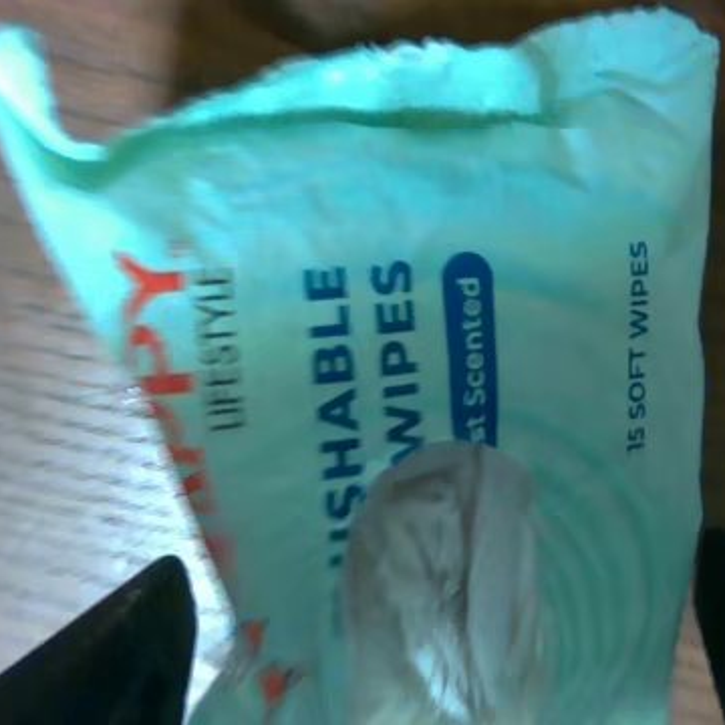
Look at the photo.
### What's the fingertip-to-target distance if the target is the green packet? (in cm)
5.5

